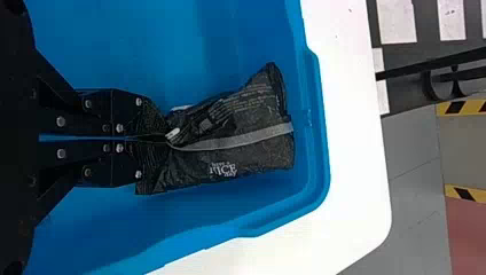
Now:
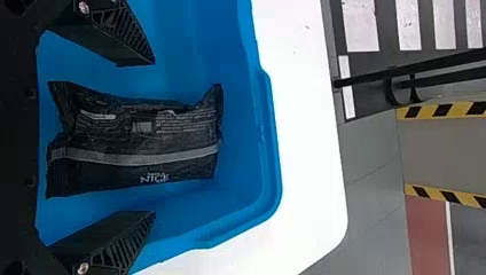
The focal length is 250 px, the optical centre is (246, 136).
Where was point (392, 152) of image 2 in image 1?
[430, 151]
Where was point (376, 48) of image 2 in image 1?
[413, 39]
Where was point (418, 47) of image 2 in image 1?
[462, 36]
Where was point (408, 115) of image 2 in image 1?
[450, 110]
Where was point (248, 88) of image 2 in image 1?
[293, 70]
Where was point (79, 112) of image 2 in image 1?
moved
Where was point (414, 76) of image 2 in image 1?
[457, 67]
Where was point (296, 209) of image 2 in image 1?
[337, 203]
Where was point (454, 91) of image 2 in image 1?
out of view
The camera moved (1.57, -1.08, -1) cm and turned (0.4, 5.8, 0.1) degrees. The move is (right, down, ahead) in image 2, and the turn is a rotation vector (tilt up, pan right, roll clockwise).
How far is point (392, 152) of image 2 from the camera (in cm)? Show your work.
Same point in image 1: (430, 151)
Lens distortion: small
Without the rotation = (430, 151) rotated by (-0.4, -5.8, -0.1) degrees = (394, 151)
Shift in x = 394 − 392 = 2 px, too small to triangulate
Depth ≈ 195.0 cm
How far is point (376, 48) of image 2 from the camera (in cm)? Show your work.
Same point in image 1: (413, 39)
Lens distortion: small
Without the rotation = (413, 39) rotated by (-0.4, -5.8, -0.1) degrees = (378, 46)
Shift in x = 378 − 376 = 2 px, too small to triangulate
Depth ≈ 180.7 cm
